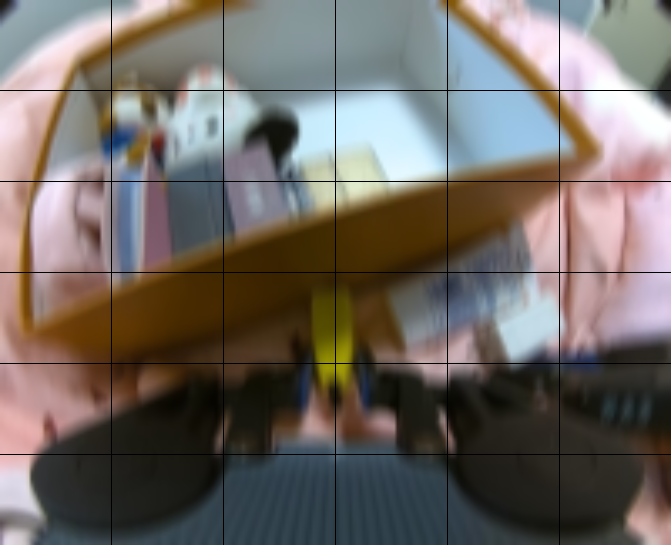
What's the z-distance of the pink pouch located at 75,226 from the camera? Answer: ~86 mm.
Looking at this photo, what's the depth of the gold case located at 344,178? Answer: ~167 mm.
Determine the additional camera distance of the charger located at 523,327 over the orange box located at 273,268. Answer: ~62 mm.
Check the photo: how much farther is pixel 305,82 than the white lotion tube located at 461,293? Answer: ~73 mm.
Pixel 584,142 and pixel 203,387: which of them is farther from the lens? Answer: Pixel 584,142.
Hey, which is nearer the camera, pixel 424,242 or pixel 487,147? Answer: Pixel 424,242.
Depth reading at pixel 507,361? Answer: ~175 mm.
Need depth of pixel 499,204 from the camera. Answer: ~142 mm.
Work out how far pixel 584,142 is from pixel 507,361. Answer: ~146 mm.
